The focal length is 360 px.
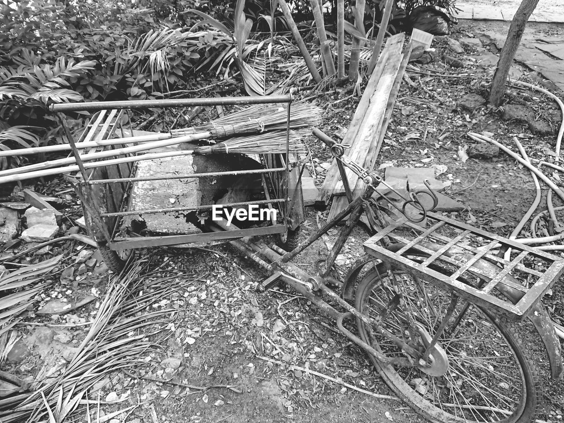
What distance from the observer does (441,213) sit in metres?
3.45

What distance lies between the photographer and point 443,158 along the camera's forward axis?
13.7 ft

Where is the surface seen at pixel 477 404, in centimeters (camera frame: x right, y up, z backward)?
(119, -118, -216)

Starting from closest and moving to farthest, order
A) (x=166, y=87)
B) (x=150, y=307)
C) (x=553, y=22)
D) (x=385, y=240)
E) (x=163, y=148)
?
1. (x=385, y=240)
2. (x=150, y=307)
3. (x=163, y=148)
4. (x=166, y=87)
5. (x=553, y=22)

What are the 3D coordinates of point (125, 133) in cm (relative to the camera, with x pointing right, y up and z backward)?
(-176, 88, -401)

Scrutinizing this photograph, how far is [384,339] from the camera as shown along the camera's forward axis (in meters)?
2.50

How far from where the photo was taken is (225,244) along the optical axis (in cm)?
331

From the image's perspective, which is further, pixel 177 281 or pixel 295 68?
pixel 295 68

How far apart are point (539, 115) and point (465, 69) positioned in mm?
1498

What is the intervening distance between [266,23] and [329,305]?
5662 mm

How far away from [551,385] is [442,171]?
93.6 inches

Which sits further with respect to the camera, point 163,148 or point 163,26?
point 163,26

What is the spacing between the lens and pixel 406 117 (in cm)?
474

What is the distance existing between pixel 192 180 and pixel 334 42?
154 inches

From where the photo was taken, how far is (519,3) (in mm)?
7927

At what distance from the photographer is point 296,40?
4912mm

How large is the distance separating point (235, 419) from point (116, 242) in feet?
4.53

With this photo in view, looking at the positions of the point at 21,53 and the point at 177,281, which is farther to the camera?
the point at 21,53

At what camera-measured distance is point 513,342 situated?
1729 mm

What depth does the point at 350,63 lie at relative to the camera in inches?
201

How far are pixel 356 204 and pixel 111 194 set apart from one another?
1.91 m

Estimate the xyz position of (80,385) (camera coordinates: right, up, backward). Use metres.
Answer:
(-1.29, -1.12, -2.28)

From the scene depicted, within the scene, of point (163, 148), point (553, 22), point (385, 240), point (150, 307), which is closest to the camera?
point (385, 240)
